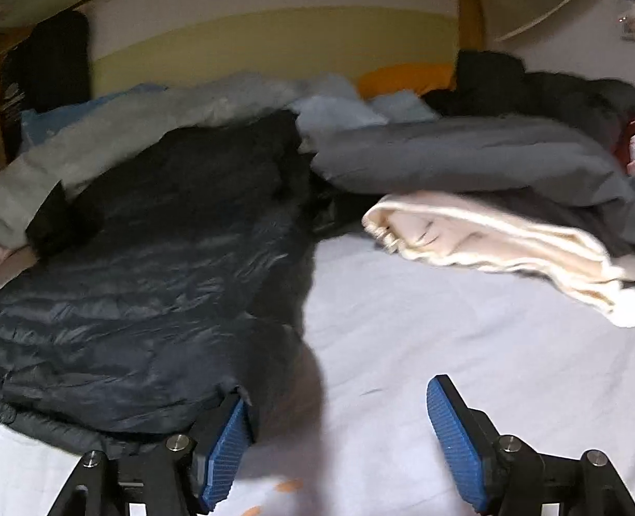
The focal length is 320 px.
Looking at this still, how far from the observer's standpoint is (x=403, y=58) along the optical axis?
3.370 ft

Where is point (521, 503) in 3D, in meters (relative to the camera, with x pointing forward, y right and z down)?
(0.042, 0.043, 0.051)

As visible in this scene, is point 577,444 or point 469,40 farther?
point 469,40

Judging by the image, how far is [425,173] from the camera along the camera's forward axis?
26.3 centimetres

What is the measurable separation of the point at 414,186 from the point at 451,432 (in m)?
0.237

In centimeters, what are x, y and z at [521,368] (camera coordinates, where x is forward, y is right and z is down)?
(17.3, 13.6, 7.1)

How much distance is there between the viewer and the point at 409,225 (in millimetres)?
319

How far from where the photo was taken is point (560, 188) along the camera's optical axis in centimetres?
20.9

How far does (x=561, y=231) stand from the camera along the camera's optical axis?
22.2cm

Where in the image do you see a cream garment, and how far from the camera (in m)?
[511, 248], 0.254 m

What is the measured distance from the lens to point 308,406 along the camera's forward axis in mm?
171

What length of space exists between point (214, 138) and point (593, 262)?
0.597m

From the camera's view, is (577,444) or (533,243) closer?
(577,444)

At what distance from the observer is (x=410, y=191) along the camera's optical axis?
0.289 metres

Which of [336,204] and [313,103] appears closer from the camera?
[336,204]

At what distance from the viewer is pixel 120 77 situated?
87.6 cm

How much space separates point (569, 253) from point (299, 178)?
0.376 m

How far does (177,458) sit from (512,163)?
0.285 meters
